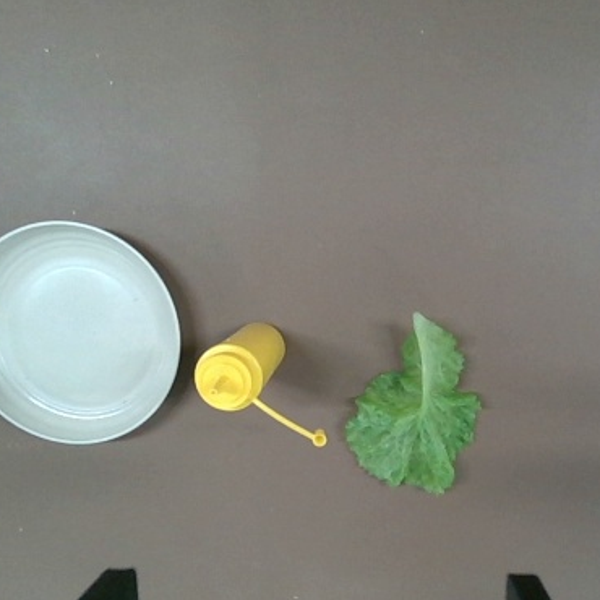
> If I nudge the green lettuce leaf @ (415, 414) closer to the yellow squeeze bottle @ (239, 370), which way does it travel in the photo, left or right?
left
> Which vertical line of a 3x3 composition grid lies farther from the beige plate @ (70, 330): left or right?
right
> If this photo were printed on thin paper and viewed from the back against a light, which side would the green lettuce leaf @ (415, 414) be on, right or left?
left
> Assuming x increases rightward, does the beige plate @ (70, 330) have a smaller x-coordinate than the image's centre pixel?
yes
